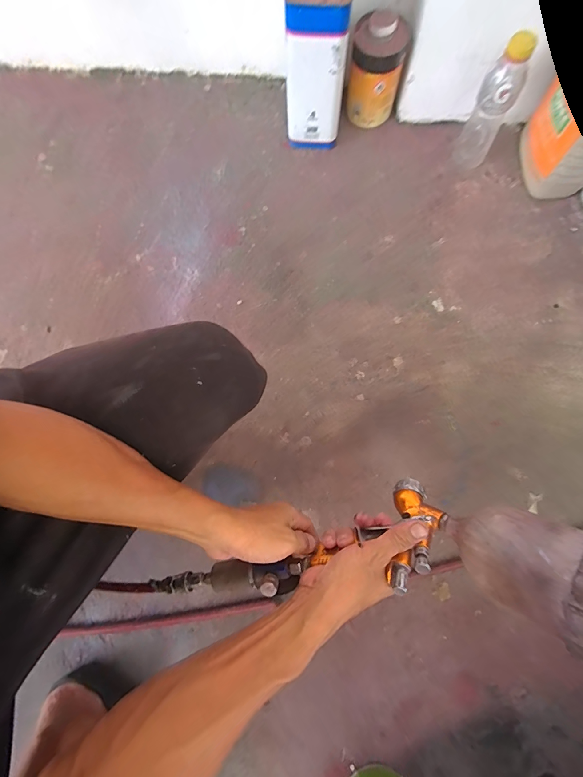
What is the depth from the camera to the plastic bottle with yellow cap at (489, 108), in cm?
63.7
